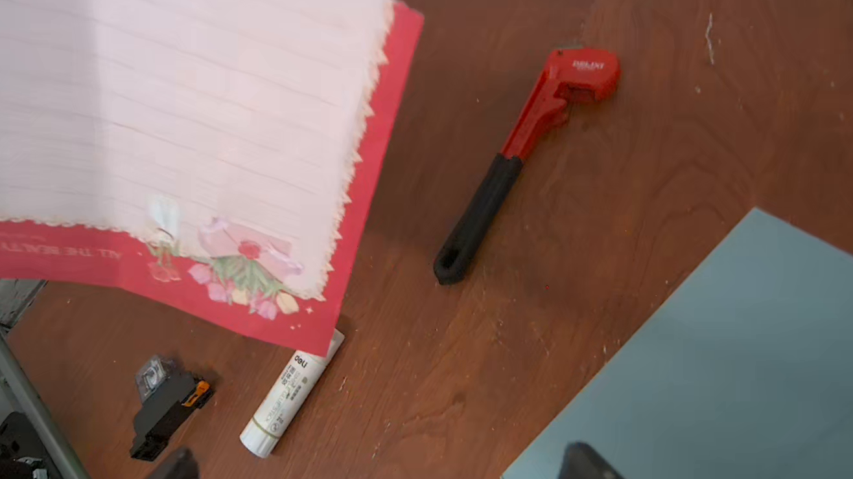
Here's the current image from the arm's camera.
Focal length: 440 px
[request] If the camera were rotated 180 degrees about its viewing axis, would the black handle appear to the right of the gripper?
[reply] No.
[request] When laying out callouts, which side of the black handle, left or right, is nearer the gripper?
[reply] Left.
